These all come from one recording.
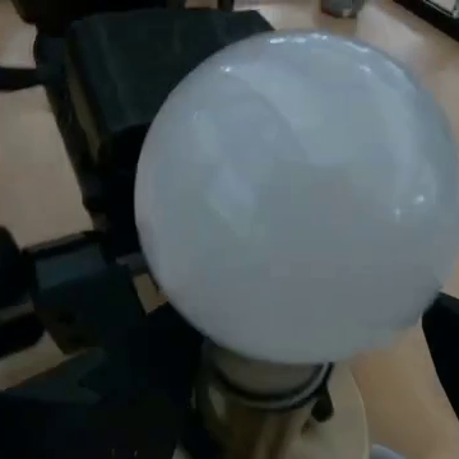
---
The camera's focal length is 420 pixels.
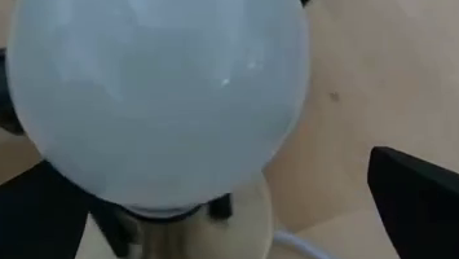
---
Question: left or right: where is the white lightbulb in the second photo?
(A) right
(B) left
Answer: B

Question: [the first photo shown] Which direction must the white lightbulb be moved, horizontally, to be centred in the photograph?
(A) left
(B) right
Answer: A

